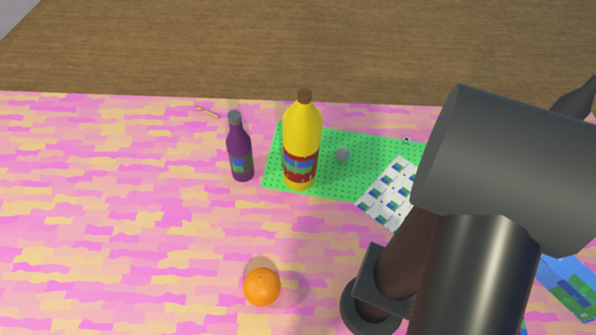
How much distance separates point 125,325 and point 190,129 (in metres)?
0.533

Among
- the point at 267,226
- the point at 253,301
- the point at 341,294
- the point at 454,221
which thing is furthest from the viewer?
the point at 267,226

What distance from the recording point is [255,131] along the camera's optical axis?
43.34 inches

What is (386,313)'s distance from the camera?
0.710m

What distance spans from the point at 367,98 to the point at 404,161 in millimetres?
1248

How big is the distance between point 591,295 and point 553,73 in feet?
6.833

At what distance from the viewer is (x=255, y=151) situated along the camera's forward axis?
1.063 m

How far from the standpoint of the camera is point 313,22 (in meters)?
2.620

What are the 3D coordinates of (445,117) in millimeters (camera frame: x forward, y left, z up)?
(292, -112, 38)

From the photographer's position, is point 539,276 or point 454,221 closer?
point 454,221

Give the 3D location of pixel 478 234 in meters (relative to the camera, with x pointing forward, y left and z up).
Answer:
(0.271, -0.128, -0.048)

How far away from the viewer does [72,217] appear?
934mm

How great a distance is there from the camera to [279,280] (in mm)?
814

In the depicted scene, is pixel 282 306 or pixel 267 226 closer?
pixel 282 306

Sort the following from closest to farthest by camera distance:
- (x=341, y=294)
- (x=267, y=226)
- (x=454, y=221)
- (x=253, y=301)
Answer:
(x=454, y=221)
(x=253, y=301)
(x=341, y=294)
(x=267, y=226)

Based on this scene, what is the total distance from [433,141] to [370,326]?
23.18 inches

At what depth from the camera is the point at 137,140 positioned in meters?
1.070

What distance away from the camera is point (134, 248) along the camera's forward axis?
89.6cm

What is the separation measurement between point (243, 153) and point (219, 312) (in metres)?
0.356

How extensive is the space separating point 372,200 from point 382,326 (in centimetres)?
31.6

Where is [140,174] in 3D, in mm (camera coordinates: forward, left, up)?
(1009, 414, -18)

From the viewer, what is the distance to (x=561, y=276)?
32.41 inches
